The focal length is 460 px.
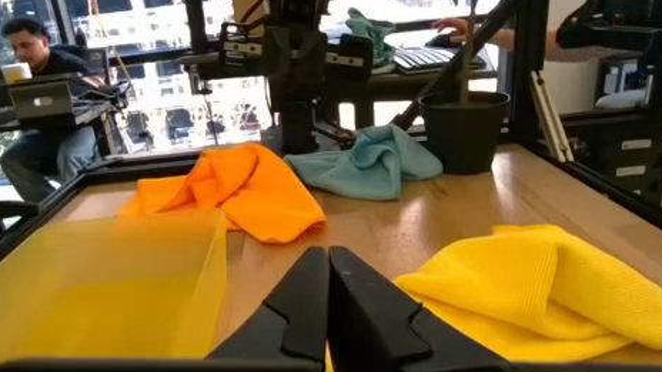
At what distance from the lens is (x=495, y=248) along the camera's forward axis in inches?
14.31

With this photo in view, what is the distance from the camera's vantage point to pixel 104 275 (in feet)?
1.477

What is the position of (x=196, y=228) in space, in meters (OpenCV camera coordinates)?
(-0.133, 0.042, 0.442)

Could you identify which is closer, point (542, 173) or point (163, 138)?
point (542, 173)

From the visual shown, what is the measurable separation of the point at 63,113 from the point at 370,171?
66.78 inches

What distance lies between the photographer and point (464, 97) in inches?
25.65

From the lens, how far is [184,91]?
3.360m

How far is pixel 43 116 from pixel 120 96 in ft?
1.776

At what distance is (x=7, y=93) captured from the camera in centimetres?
200.4

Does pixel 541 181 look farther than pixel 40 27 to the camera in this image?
No

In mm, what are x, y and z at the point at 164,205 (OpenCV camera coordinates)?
(-225, 27, 605)

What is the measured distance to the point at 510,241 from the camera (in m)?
0.357

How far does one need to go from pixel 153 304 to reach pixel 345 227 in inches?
8.99

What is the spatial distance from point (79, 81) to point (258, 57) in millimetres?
1745

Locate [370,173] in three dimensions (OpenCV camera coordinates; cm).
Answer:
(5.2, -1.7, 63.9)

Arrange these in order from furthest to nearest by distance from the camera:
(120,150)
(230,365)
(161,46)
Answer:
(161,46), (120,150), (230,365)

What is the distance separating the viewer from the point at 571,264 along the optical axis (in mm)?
344

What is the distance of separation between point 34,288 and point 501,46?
0.732m

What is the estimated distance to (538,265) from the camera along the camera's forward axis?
0.341m

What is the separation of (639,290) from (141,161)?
2.396 ft

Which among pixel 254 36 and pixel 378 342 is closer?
pixel 378 342

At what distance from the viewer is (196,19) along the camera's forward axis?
47.00 inches

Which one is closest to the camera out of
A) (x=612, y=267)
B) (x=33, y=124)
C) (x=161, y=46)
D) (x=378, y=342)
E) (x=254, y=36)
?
(x=378, y=342)
